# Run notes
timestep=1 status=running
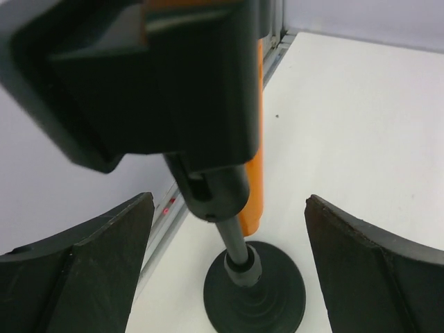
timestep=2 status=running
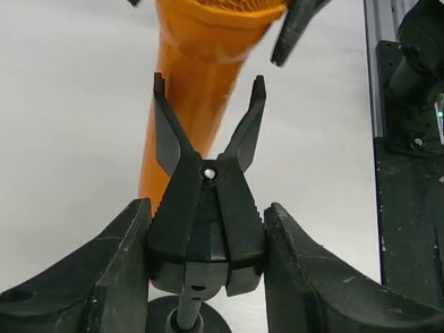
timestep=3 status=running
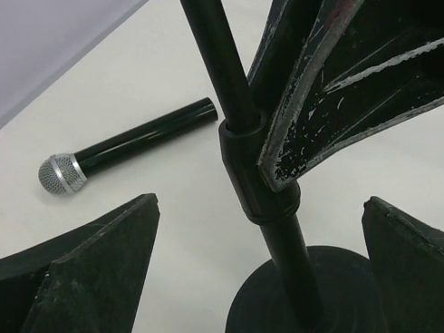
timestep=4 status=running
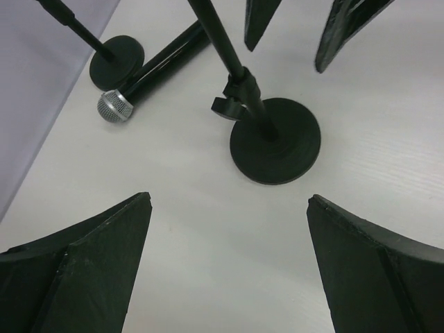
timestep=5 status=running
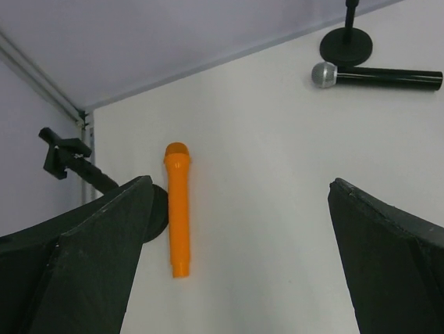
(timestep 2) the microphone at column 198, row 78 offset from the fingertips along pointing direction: 43 mm
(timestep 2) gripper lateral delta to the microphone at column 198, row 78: left by 3 mm
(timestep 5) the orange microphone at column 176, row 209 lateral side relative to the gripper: left
